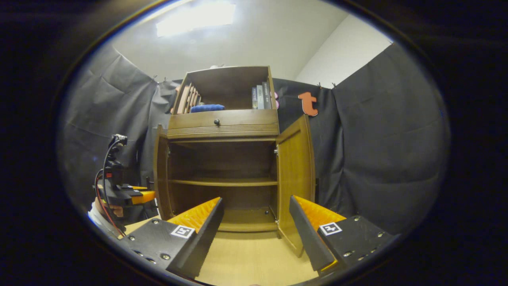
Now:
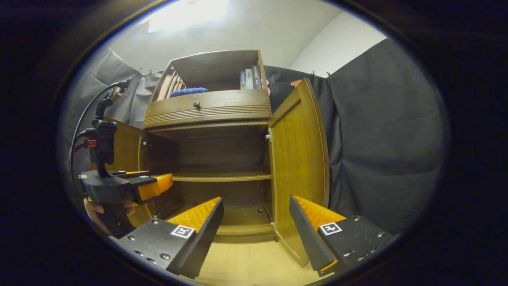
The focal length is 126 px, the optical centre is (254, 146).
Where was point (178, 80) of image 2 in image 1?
[194, 91]
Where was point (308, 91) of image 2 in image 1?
[305, 124]
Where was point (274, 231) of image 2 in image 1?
[278, 229]
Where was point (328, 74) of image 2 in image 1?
[333, 85]
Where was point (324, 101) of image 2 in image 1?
[328, 113]
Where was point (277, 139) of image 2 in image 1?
[283, 154]
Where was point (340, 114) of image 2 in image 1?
[343, 124]
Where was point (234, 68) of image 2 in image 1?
[246, 82]
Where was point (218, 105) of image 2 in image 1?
[235, 123]
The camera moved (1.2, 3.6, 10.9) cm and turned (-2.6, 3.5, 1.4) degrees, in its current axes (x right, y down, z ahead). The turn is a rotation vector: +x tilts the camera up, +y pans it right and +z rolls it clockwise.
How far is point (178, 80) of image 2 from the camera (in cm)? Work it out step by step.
Same point in image 1: (194, 91)
Lens distortion: too large to triangulate
Estimated depth ≈ 72.1 cm
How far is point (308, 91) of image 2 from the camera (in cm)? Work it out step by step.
Same point in image 1: (305, 124)
Lens distortion: too large to triangulate
Estimated depth ≈ 18.7 cm
